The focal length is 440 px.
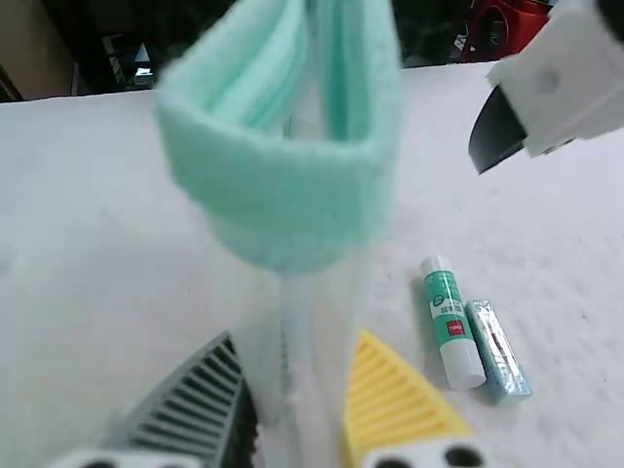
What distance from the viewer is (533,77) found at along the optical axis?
165mm

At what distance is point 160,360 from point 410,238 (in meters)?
0.183

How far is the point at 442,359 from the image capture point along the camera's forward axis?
0.826ft

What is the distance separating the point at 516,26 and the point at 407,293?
1381 mm

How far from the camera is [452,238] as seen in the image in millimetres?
317

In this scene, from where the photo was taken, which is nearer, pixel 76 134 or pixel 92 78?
pixel 76 134

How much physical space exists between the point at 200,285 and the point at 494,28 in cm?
151.5

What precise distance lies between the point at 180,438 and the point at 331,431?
32 millimetres

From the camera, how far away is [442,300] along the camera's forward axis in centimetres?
26.3

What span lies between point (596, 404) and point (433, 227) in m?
0.145

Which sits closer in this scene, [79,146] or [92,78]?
[79,146]

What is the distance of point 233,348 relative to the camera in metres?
0.111

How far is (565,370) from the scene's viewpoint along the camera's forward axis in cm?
25.3

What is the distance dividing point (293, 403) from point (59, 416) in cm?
18.5

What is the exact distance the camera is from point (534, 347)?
261 millimetres

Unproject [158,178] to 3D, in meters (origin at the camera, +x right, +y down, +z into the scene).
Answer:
(-0.122, -0.044, 0.349)

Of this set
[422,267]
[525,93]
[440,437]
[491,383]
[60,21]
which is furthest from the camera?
[60,21]

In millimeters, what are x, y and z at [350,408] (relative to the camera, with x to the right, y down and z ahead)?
(8, 38, 98)

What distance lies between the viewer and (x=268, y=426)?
0.333 feet

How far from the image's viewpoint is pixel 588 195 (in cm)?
35.4

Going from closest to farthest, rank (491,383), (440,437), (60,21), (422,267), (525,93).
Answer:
1. (440,437)
2. (525,93)
3. (491,383)
4. (422,267)
5. (60,21)

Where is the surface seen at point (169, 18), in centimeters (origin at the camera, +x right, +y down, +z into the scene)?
(-17.7, -26.8, 54.7)

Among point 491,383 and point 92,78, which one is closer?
point 491,383
